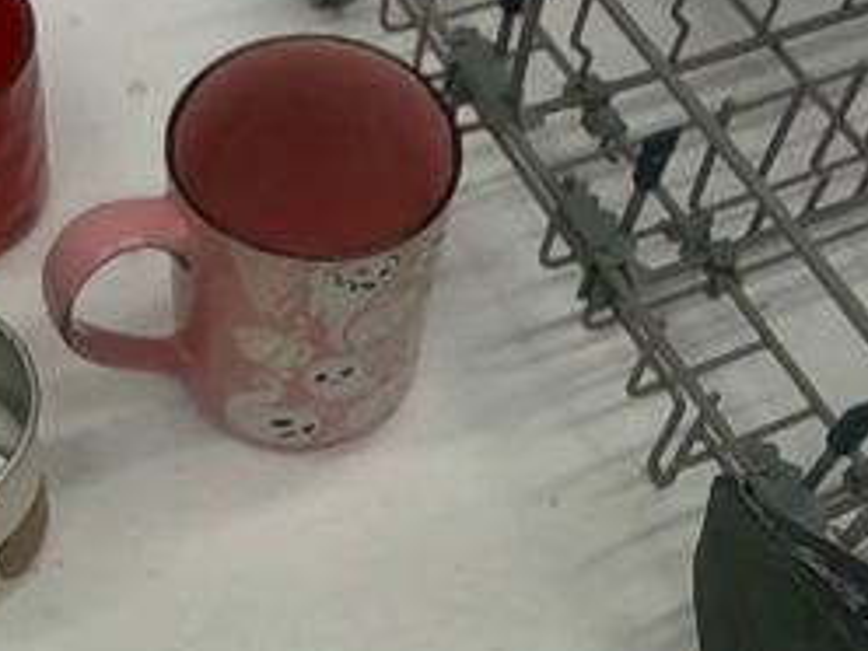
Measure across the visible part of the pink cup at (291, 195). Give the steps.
Real size: about 12.9 cm
Edge pixels: (190, 394), (368, 45)
Size in pixels = sqrt((368 - 190)^2 + (394 - 45)^2) = 392 px
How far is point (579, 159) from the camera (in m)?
0.529
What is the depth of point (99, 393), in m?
0.482
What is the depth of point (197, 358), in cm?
44.3
